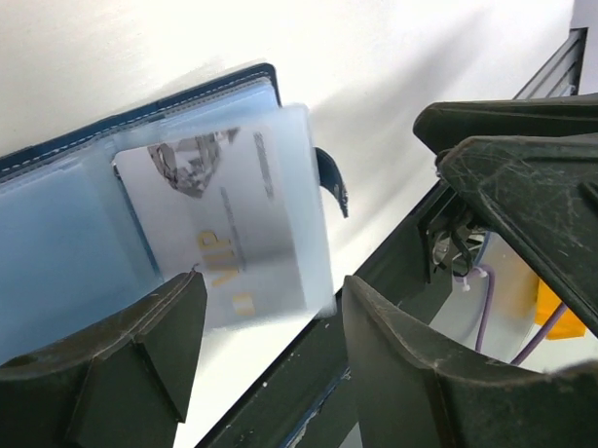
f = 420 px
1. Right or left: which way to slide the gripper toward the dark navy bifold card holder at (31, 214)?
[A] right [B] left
B
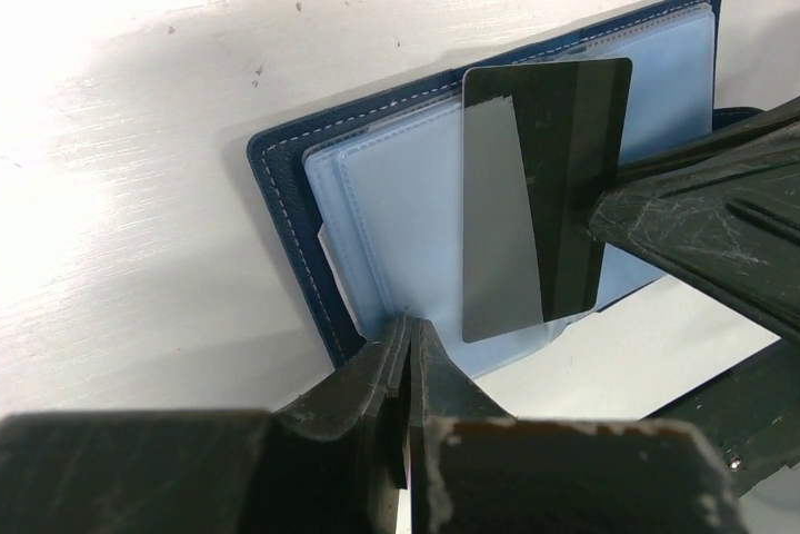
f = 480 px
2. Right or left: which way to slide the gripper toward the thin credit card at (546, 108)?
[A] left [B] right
B
